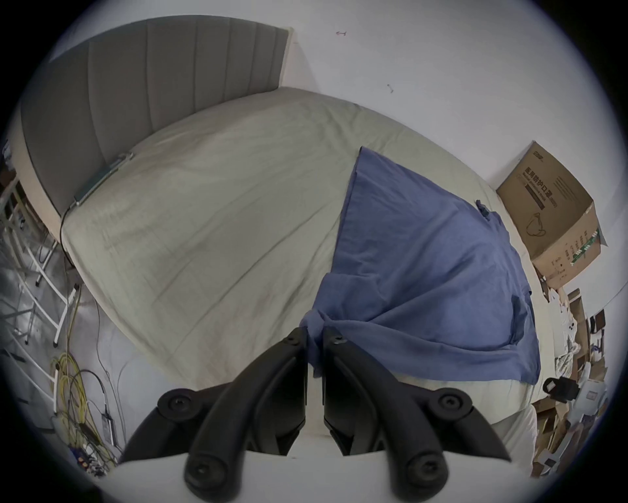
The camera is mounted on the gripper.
Q: Is the point at [393, 242] nearer the camera than the point at [306, 302] is? Yes or no?
A: No.
Q: Looking at this photo, is the point at [250, 266] or the point at [467, 189] farther from where the picture was taken? Answer in a sentence.
A: The point at [467, 189] is more distant.
Q: For this image, determine the depth of the point at [355, 213]. Give it in mm. Tell me briefly.
A: Roughly 259 millimeters from the viewpoint.
Q: If you measured from the camera, how much farther would the point at [253, 251] be than the point at [348, 355] in mm? Answer in a sentence.
A: I'd say 116 millimeters.
Q: If you stretched a string from the point at [306, 302] straight to the point at [467, 189], how long would it be in mm? Tell me briefly.
A: About 717 millimeters, straight-line.
